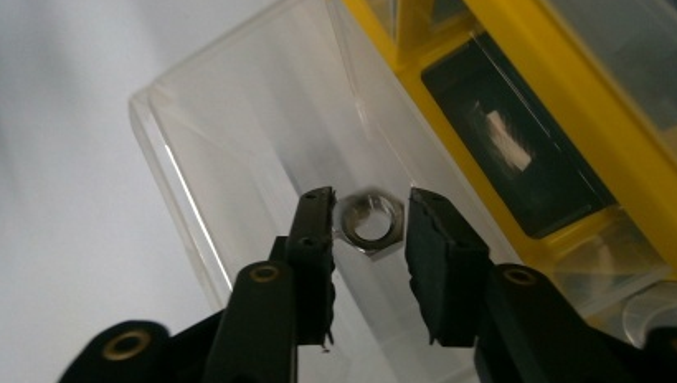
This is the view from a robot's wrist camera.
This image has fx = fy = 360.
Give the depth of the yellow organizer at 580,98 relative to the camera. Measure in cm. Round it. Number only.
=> 8
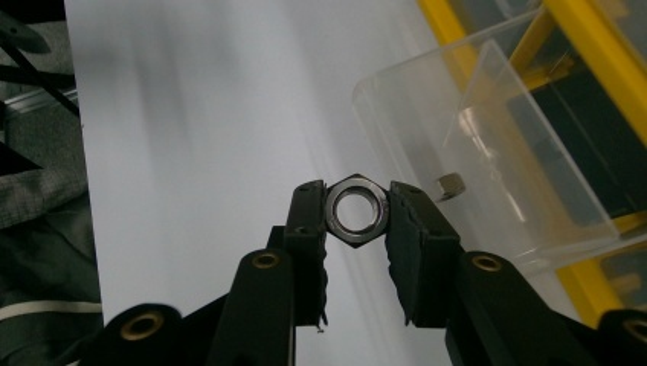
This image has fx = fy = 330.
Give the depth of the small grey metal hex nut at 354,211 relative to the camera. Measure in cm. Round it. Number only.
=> 26
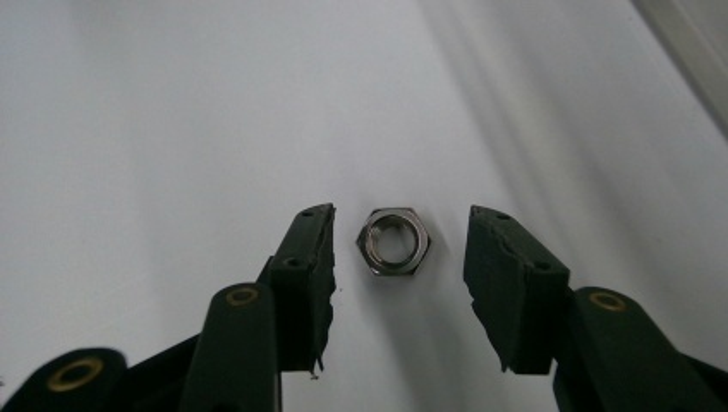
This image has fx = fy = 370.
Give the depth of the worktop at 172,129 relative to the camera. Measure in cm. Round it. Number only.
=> 15
